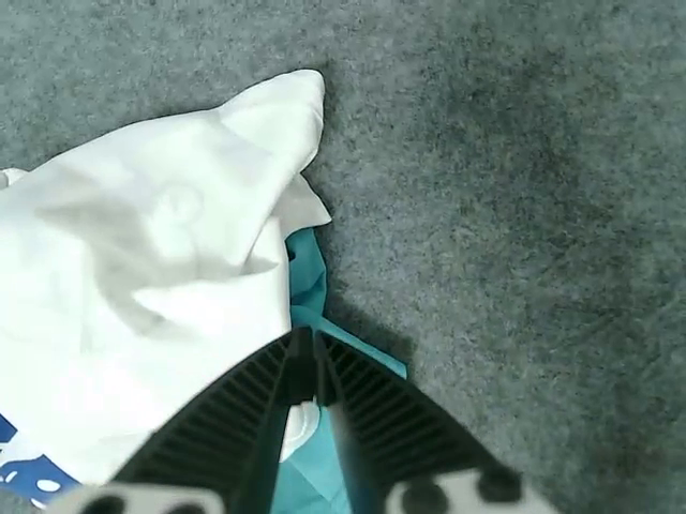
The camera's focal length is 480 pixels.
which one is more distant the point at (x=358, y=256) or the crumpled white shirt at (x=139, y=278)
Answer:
The point at (x=358, y=256) is further away.
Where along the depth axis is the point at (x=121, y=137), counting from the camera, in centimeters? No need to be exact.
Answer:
Roughly 26 centimeters from the viewpoint.
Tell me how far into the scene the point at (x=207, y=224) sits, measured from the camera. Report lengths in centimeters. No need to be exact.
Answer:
Roughly 24 centimeters from the viewpoint.
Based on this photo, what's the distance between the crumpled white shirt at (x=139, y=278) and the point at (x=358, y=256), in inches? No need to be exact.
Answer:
Straight line: 4 inches.
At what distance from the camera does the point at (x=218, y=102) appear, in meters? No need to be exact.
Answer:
It's roughly 0.28 meters from the lens.
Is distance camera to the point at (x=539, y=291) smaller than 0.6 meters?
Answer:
Yes.
